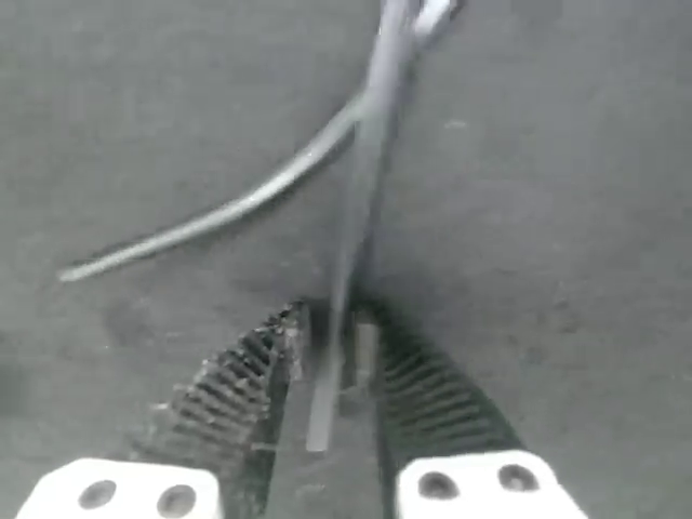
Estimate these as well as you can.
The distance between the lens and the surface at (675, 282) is 11.0 cm.
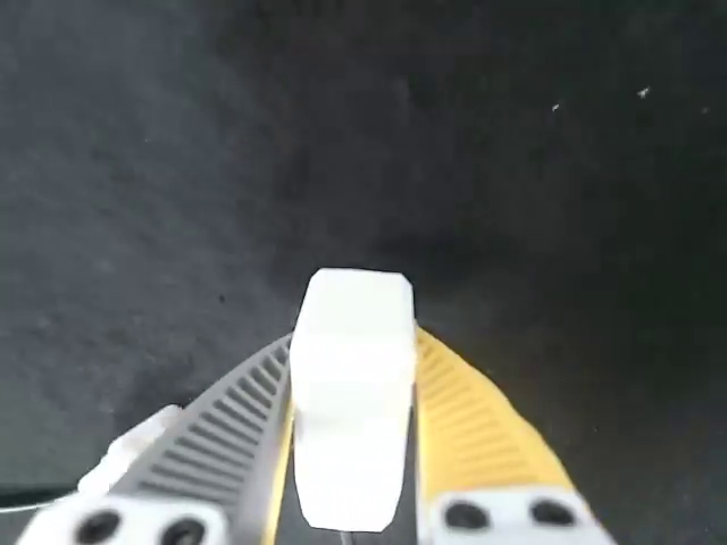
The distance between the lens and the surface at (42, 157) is 12.4 cm.
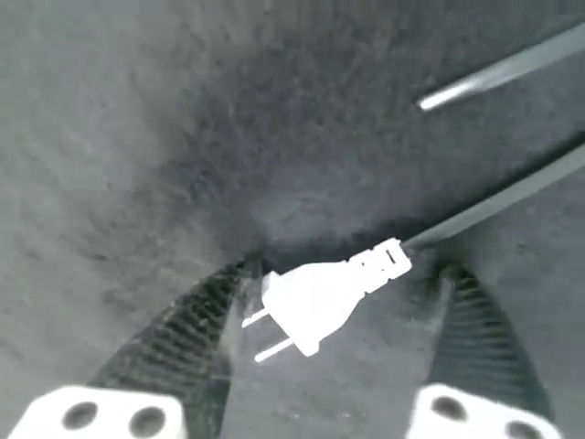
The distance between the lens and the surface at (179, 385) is 8.2 cm.
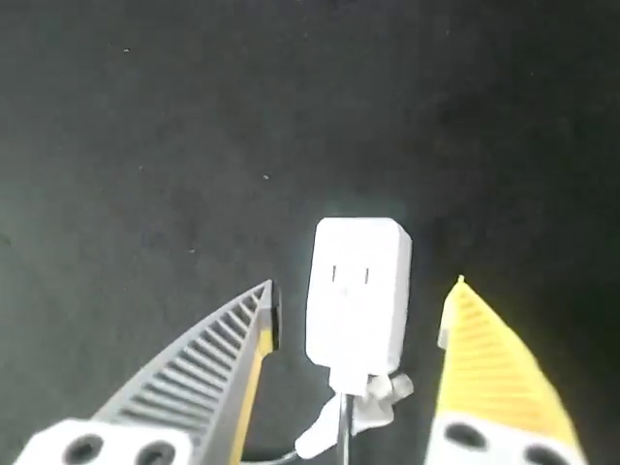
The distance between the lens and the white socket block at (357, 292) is 12.9 cm.
